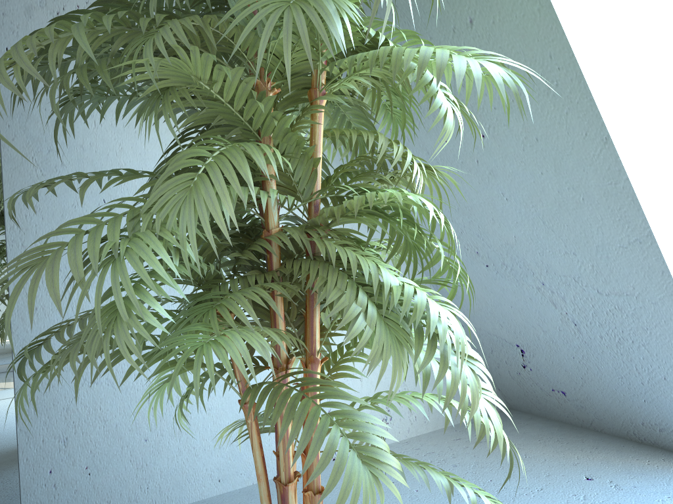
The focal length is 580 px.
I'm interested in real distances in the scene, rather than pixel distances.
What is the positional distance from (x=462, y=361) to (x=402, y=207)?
0.33m

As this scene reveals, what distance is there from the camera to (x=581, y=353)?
2.32 m

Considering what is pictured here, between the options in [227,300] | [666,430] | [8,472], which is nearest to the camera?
[227,300]

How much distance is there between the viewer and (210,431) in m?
2.12

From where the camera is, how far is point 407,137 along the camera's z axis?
84.9 inches

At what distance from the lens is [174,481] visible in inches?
80.5

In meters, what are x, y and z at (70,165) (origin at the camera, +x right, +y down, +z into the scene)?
(-0.85, -0.28, 1.87)

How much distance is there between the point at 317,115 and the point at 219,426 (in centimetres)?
145

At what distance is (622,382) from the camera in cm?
227

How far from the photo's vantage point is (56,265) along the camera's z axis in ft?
2.35

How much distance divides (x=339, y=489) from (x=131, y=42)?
5.85 feet

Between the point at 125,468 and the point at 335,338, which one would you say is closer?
the point at 125,468

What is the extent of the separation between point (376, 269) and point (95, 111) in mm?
1395

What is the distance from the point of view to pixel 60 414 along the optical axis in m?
1.84

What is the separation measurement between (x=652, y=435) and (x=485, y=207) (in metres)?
1.20

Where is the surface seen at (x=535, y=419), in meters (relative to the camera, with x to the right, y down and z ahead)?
(0.97, 0.81, 2.84)

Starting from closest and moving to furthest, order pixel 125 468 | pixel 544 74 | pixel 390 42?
pixel 390 42, pixel 544 74, pixel 125 468

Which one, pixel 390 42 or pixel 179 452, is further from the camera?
pixel 179 452

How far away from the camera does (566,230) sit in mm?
1933

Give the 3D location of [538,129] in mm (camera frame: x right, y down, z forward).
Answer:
(604, -366, 1741)

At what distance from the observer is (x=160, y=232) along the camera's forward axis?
78cm

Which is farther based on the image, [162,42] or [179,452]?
[179,452]

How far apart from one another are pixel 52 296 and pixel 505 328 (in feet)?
7.13
